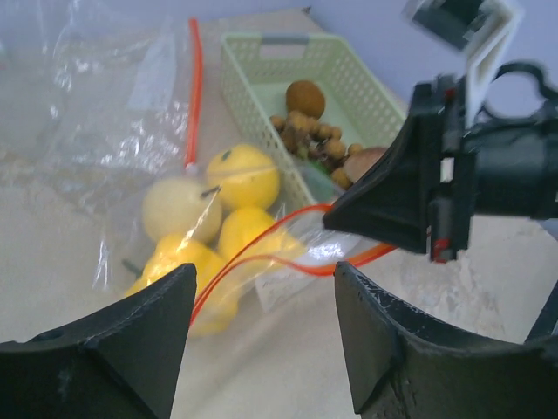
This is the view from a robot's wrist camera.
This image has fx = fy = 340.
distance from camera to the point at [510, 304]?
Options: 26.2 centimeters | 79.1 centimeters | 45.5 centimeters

45.5 centimeters

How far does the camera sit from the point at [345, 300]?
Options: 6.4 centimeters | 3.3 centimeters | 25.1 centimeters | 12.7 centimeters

12.7 centimeters

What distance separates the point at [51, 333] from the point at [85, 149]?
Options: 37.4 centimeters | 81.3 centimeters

37.4 centimeters

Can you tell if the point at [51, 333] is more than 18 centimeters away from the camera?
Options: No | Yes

No

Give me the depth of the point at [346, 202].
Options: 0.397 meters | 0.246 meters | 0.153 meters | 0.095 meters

0.246 meters

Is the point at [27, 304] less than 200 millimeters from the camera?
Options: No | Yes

No

